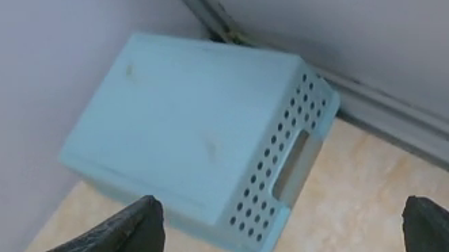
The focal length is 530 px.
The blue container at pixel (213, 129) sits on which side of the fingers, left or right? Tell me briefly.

Confirmed: left.

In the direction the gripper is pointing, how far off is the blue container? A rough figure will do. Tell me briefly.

The blue container: 27 cm.

